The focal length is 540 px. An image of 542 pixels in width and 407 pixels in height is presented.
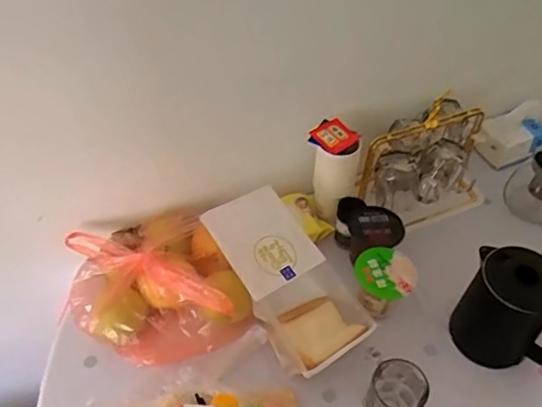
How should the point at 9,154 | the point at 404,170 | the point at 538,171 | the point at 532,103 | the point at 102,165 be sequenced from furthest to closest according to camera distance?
the point at 532,103, the point at 538,171, the point at 404,170, the point at 102,165, the point at 9,154

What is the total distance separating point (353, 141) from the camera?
89.1cm

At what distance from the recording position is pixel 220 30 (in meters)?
0.685

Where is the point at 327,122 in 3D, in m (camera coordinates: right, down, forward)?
(0.094, -0.134, 0.909)

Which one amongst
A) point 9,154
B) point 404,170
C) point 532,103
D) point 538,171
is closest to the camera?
point 9,154

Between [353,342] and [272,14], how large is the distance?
463 mm

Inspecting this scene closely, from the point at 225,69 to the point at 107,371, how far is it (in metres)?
0.473

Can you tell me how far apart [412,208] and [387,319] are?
22.9 cm

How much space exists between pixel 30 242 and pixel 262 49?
0.472 m

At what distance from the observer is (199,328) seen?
30.53 inches

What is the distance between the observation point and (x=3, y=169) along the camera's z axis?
757 mm

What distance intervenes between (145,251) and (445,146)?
1.744ft

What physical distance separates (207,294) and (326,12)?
0.441 m

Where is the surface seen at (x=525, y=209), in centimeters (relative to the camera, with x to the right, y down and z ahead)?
(50.0, 1.2, 107.0)

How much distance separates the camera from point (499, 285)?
2.438ft

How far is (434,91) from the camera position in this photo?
41.95 inches

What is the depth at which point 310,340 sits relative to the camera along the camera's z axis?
0.797 metres

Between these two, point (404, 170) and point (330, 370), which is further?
point (404, 170)

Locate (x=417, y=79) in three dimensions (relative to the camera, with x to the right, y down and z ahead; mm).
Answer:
(275, -233, 1024)

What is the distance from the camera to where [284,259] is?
0.807 meters

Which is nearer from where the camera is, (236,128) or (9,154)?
(9,154)

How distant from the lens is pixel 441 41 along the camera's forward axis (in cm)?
99.1
